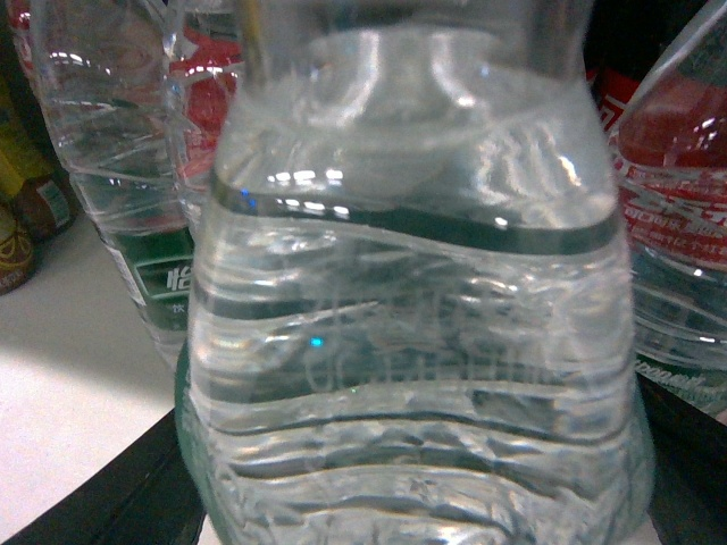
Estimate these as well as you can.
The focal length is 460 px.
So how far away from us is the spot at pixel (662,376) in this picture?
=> It's roughly 11.2cm from the lens.
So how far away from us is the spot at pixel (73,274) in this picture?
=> It's roughly 34.0cm from the lens.
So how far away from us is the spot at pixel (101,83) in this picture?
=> It's roughly 14.9cm from the lens.
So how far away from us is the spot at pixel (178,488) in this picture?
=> It's roughly 7.4cm from the lens.
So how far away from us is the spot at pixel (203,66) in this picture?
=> It's roughly 12.4cm from the lens.
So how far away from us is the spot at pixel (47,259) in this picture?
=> It's roughly 35.4cm from the lens.
